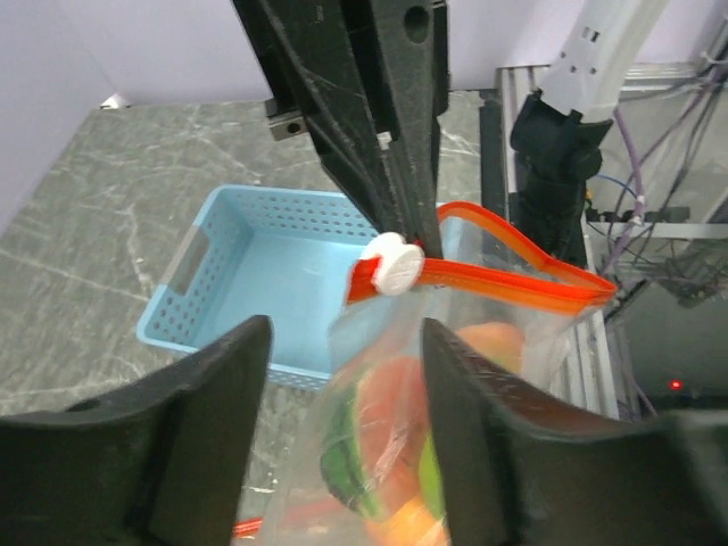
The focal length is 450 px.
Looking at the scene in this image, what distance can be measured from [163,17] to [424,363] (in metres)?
0.80

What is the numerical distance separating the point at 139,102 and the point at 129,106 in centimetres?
6.3

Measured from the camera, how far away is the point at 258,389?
135 mm

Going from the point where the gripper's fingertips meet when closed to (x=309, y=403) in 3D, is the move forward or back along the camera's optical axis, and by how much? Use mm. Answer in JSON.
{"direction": "forward", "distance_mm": 305}

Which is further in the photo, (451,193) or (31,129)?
(31,129)

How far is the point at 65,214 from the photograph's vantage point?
2.207 ft

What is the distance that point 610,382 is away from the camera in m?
0.42

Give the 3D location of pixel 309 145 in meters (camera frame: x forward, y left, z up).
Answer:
(0.682, 0.081, 0.201)

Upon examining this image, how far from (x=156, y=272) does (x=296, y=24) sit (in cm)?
52.9

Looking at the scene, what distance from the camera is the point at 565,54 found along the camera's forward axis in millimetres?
400

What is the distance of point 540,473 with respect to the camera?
0.05 meters

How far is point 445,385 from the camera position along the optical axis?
0.368 ft

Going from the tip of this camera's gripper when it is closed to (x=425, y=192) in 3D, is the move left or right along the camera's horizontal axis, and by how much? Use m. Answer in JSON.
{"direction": "right", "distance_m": 0.018}

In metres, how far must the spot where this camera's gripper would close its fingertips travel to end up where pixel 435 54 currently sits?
0.11

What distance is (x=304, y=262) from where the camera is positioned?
0.55 meters

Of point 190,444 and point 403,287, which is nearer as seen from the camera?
point 190,444

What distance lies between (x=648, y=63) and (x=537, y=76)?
166mm

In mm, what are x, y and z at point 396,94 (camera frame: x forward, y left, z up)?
(132, -10, 54)

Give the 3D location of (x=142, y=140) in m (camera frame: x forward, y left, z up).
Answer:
(0.750, 0.374, 0.230)

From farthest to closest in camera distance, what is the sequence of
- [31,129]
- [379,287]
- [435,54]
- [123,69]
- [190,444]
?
[123,69], [31,129], [435,54], [379,287], [190,444]

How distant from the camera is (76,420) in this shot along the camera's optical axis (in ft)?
0.21

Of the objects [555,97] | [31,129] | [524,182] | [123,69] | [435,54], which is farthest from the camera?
[123,69]

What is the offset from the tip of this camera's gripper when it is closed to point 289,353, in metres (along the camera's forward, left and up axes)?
(0.338, 0.081, -0.066)

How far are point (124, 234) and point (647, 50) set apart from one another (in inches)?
32.22

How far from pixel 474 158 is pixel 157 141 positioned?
51.9 cm

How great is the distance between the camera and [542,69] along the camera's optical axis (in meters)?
0.70

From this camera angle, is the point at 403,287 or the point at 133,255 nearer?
the point at 403,287
